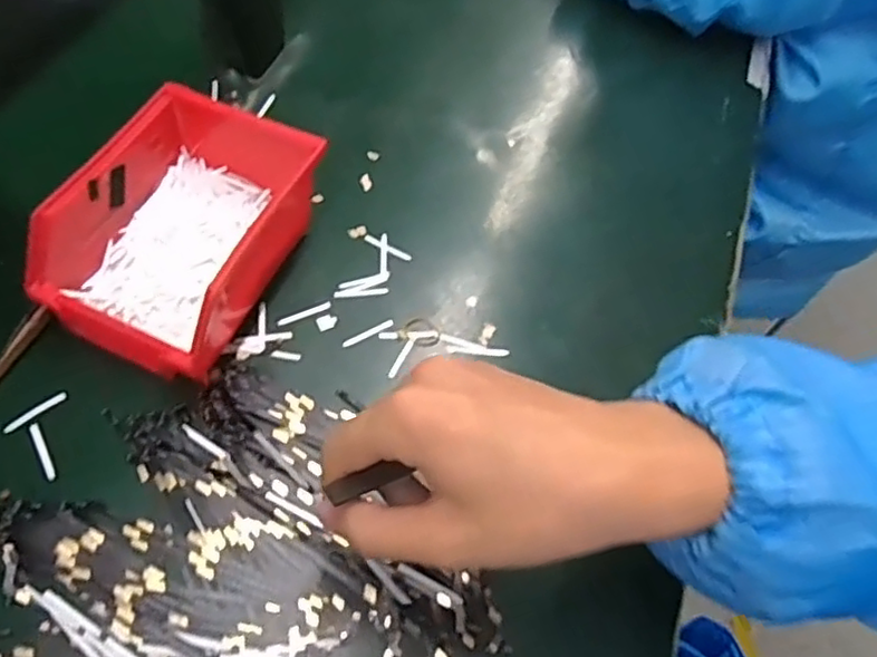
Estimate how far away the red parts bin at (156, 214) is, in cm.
38.5
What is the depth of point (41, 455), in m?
0.34
